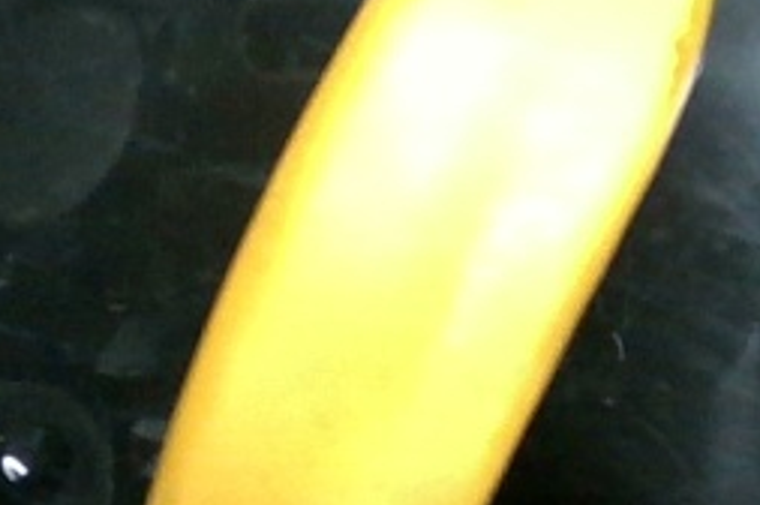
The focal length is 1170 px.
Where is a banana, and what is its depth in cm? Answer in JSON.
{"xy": [443, 275], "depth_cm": 11.0}
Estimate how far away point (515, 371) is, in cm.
11.2
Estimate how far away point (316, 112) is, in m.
0.117
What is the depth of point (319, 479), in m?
0.114
